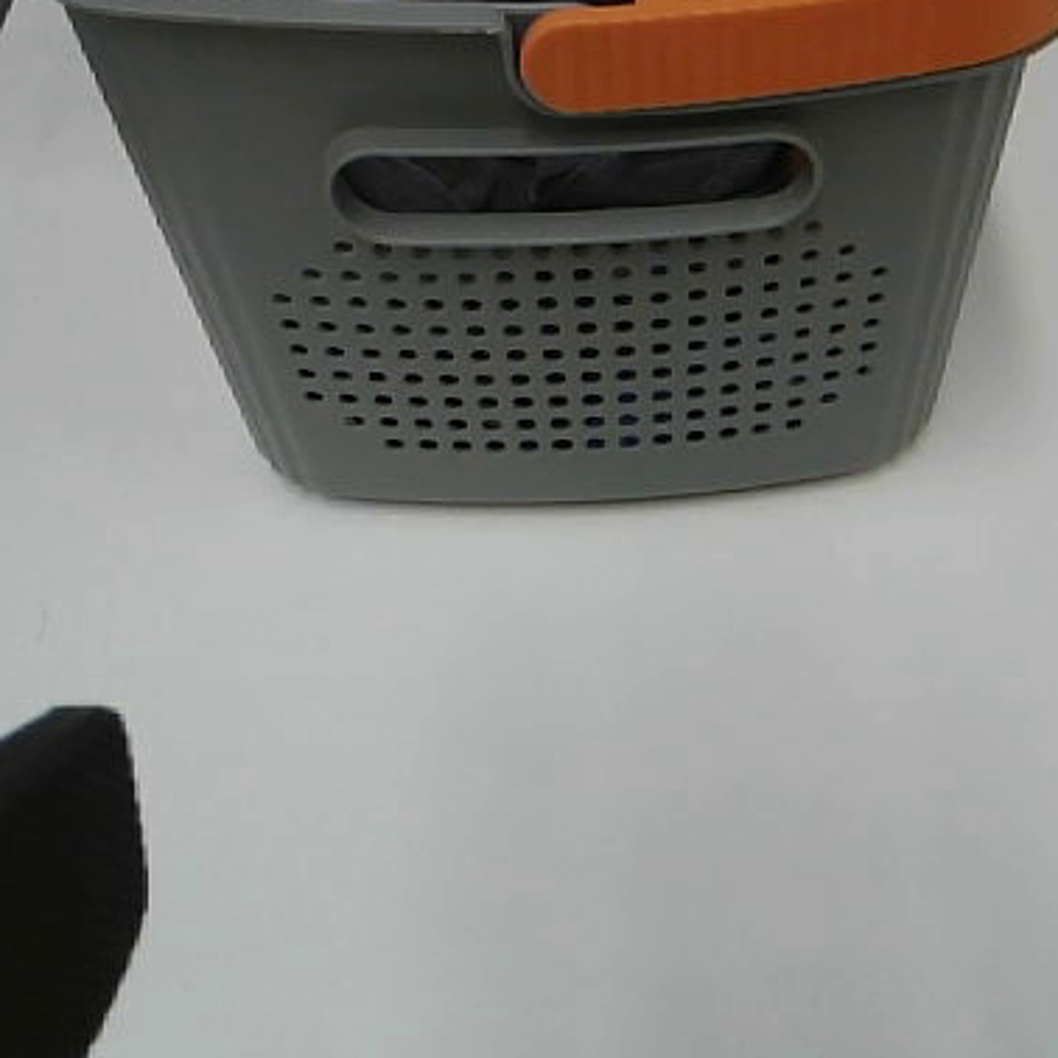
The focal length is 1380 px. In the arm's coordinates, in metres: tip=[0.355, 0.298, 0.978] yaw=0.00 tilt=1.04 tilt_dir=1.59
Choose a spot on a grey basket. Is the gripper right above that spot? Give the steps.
Grey basket: pixel (605, 303)
Going straight down, the gripper lands: below the image
Offset right in the image ~ -0.022 m
Offset up in the image ~ 0.210 m
Image right, in the arm's axes = (cos(yaw), sin(yaw)) = (cos(0.00), sin(0.00)) = (1.000, 0.000)
Image up, in the arm's axes = (-sin(yaw), cos(yaw)) = (0.000, 1.000)
Move = offset right * image right + offset up * image up = -0.022 * (1.000, 0.000) + 0.210 * (0.000, 1.000) = (-0.022, 0.210) m
Target = tip + move = (0.355, 0.298) + (-0.022, 0.210) = (0.333, 0.508) m
Length of the move = sqrt((-0.022)**2 + 0.210**2) = 0.211 m
Lined up (within 0.02 m)? 0.211 >= 0.02, so no
